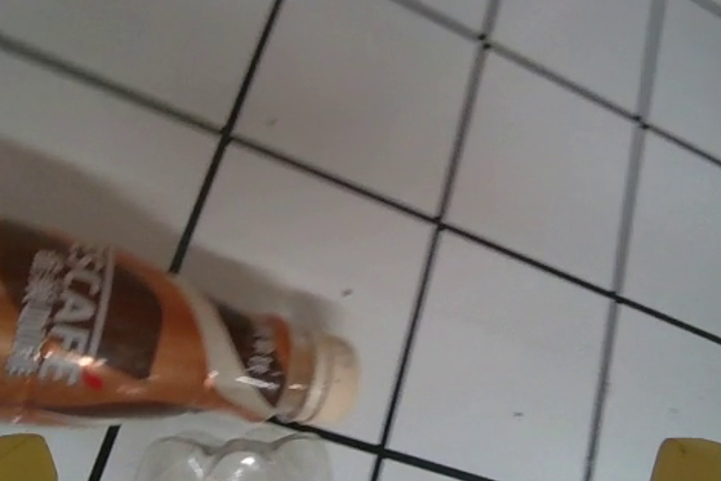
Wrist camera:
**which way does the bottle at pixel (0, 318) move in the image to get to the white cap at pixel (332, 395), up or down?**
down

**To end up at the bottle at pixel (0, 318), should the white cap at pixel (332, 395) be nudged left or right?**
left

